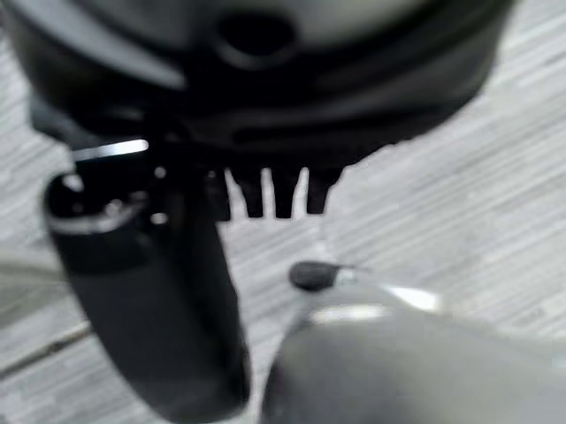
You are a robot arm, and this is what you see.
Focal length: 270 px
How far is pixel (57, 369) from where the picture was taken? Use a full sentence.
Pixel (57, 369) is at a depth of 0.670m.
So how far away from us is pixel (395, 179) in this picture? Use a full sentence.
Pixel (395, 179) lies at roughly 0.572m from the camera.
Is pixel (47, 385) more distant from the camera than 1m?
No.
